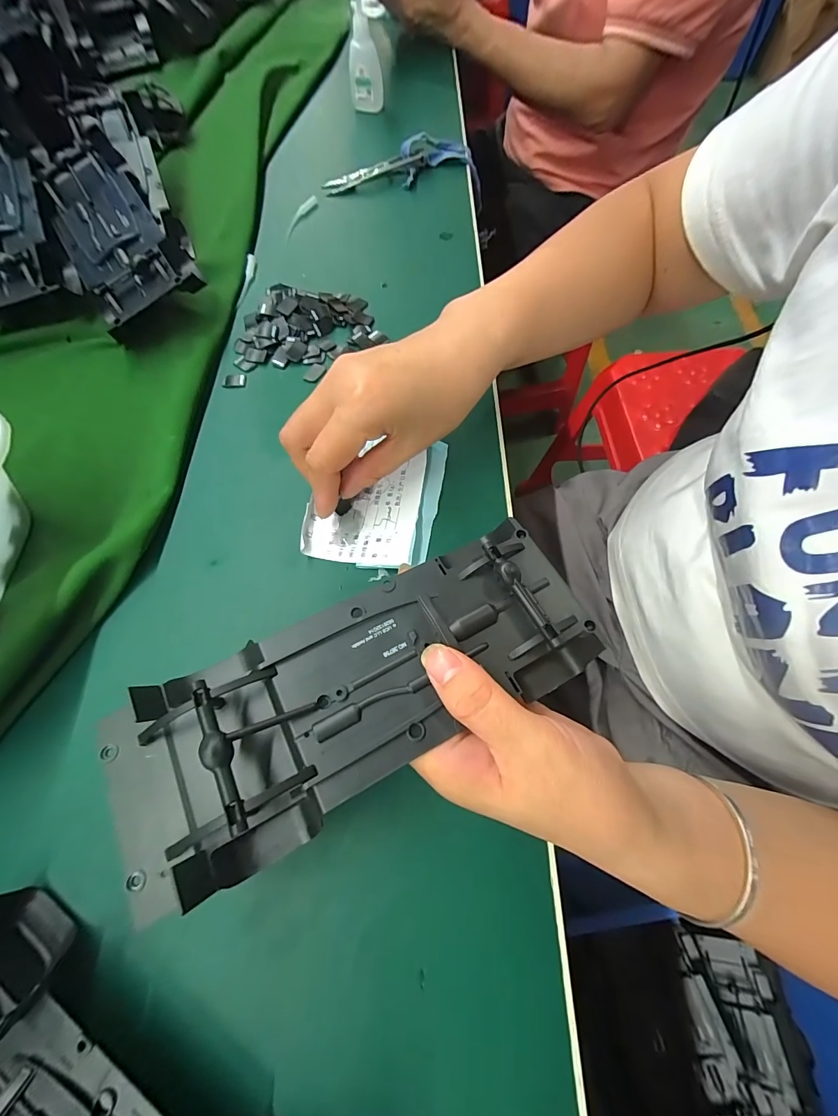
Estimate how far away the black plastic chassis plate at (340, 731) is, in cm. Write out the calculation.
Edge pixels: (114, 824), (562, 577)
Physical size ≈ 19.9 cm
Apparent size = √((562 - 114)² + (824 - 577)²) = 512 px
Focal length ≈ 400 px
Distance from the camera = focal length · physical size / apparent size = 400 · 19.9 / 512 = 15.5 cm
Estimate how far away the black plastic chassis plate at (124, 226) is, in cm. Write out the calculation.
Edge pixels: (82, 118), (171, 292)
Physical size ≈ 14.9 cm
Apparent size = √((171 - 82)² + (292 - 118)²) = 195 px
Distance from the camera = focal length · physical size / apparent size = 400 · 14.9 / 195 = 30.6 cm
